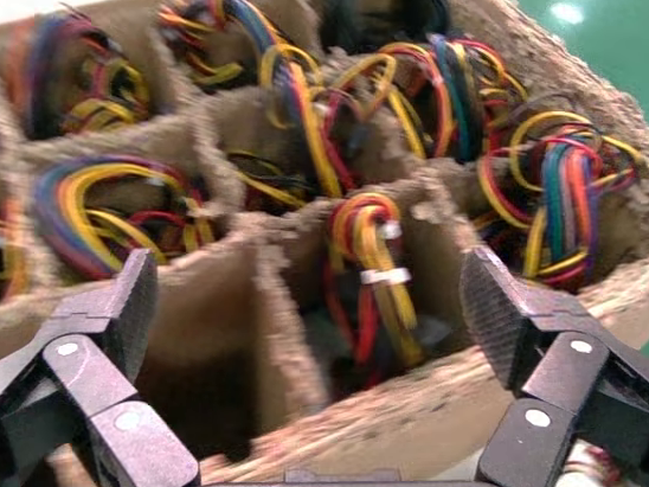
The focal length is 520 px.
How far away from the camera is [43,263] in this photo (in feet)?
0.681

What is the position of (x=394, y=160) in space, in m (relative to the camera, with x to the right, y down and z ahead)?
(0.036, -0.043, 0.271)

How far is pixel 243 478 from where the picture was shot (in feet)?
0.528

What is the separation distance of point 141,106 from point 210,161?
0.077 metres

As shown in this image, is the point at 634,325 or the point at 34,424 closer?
the point at 34,424

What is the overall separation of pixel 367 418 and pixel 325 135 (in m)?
0.137

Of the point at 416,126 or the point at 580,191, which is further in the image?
the point at 416,126

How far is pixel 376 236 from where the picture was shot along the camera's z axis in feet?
0.637

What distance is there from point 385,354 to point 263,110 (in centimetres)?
14.2

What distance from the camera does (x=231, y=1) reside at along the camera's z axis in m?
0.257

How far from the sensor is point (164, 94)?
290 millimetres

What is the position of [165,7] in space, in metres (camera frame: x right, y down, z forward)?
(-0.089, -0.132, 0.279)

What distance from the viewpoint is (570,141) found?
233 mm

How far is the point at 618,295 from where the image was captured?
21.2 cm

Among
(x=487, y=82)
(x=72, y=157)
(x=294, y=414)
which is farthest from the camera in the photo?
(x=487, y=82)

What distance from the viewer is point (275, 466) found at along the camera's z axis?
0.538 ft

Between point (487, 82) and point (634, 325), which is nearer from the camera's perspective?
point (634, 325)

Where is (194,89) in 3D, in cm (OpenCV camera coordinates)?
(-7.2, -8.5, 27.8)

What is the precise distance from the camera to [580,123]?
239 millimetres

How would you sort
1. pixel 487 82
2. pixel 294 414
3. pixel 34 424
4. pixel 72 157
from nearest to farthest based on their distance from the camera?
pixel 34 424 < pixel 294 414 < pixel 72 157 < pixel 487 82

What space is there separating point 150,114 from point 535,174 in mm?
217

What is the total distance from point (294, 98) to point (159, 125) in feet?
0.229

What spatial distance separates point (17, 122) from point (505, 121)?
9.77 inches
